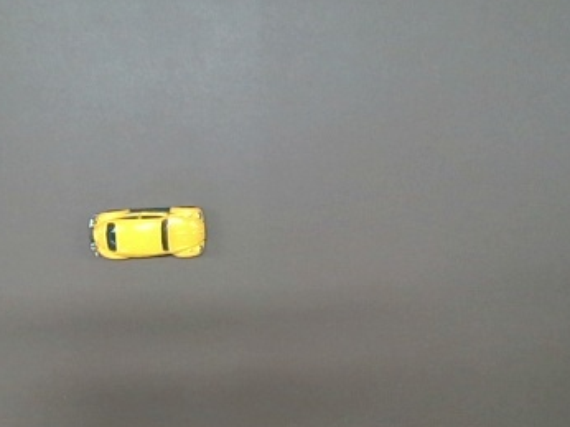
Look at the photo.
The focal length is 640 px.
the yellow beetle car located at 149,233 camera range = 0.57m.
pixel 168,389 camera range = 0.63m.
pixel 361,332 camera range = 0.65m.
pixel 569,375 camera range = 0.69m.
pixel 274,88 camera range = 0.61m.
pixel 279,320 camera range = 0.64m.
